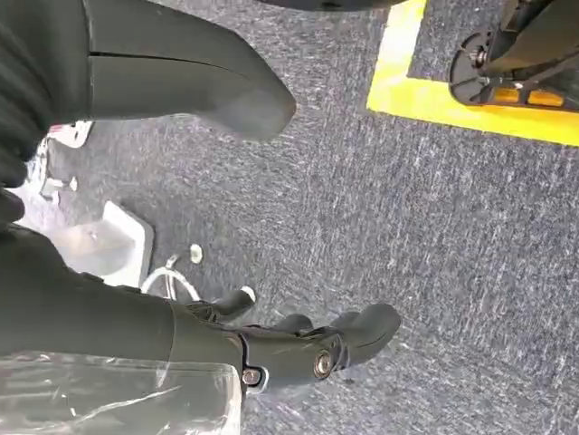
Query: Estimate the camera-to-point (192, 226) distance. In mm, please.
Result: Approximately 1063 mm
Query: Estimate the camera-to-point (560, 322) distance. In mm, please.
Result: Approximately 524 mm
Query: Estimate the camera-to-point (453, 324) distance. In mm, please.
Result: Approximately 619 mm
